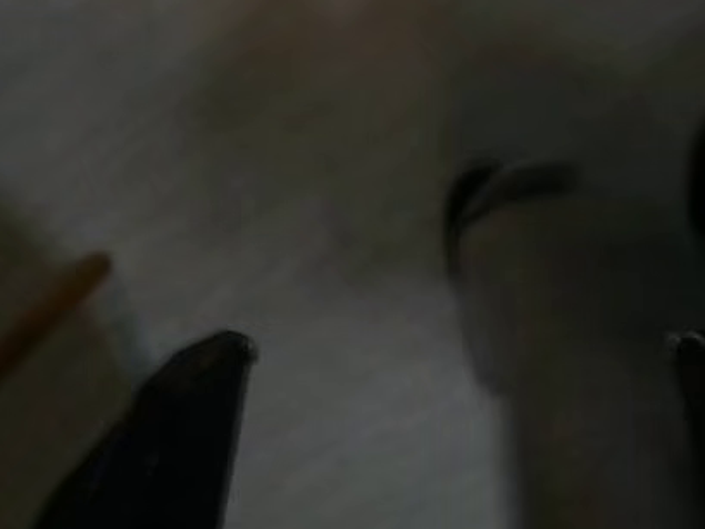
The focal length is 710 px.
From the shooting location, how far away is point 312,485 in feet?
2.101

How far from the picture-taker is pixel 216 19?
1.794 feet

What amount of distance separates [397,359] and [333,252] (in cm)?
11.3

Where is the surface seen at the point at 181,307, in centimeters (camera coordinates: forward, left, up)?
(59.2, 14.0, -3.6)

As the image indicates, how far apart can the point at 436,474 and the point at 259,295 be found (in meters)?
0.235

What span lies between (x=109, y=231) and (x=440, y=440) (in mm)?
335

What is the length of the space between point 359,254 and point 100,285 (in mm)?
208

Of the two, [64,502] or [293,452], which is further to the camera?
[293,452]

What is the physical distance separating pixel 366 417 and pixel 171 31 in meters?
0.357

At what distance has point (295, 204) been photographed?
578 mm

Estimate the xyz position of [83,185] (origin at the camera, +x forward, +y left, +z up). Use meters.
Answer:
(0.570, 0.209, 0.062)

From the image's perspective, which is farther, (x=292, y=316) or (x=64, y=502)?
(x=292, y=316)

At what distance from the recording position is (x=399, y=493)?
2.120ft

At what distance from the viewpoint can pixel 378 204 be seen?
1.886 ft

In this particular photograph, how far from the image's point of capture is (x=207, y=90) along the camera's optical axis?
0.557 metres

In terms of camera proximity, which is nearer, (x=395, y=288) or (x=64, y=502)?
(x=64, y=502)

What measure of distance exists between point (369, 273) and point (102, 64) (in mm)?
261

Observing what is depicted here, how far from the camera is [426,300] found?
60.2 centimetres

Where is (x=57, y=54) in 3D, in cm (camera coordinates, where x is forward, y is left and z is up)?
(55.7, 22.3, 16.0)

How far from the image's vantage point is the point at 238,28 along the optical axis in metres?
0.549

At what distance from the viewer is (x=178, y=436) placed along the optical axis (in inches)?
3.18
